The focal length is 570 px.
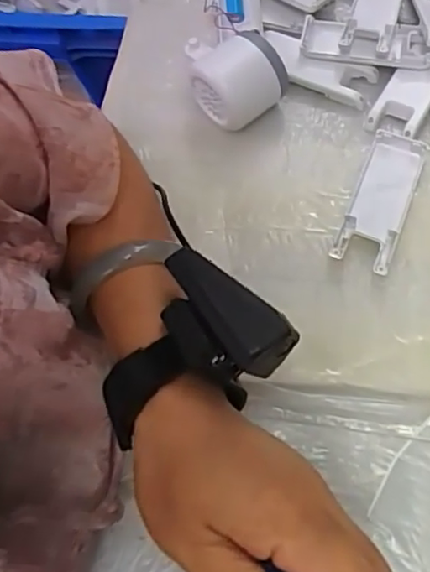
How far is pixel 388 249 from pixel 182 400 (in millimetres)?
167

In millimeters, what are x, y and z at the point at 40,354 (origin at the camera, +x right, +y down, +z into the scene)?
(-77, 27, 284)

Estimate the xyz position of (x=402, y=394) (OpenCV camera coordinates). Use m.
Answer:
(0.113, 0.062, 0.348)

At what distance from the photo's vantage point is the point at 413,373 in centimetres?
34.9

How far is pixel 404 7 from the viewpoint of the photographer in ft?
1.416

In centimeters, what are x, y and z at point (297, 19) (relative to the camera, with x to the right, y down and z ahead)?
(7.0, -22.6, 44.6)

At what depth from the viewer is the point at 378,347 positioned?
1.164 feet

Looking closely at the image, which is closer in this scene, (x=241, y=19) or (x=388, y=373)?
(x=388, y=373)

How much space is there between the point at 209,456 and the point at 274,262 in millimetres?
155

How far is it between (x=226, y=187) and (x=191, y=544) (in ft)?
0.767

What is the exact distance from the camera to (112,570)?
349 millimetres

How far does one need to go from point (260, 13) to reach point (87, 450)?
13.87 inches

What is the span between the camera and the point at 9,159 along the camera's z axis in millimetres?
273

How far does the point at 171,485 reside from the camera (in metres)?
0.250

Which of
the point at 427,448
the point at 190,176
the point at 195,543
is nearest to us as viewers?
the point at 195,543

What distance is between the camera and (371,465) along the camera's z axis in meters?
0.343

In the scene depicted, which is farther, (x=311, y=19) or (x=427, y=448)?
(x=311, y=19)

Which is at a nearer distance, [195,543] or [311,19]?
[195,543]

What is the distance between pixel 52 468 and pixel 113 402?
1.56 inches

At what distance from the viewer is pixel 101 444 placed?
33.1 centimetres

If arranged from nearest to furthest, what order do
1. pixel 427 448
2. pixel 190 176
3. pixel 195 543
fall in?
pixel 195 543 < pixel 427 448 < pixel 190 176

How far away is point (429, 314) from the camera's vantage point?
0.357m

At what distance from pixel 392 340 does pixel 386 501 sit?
86mm
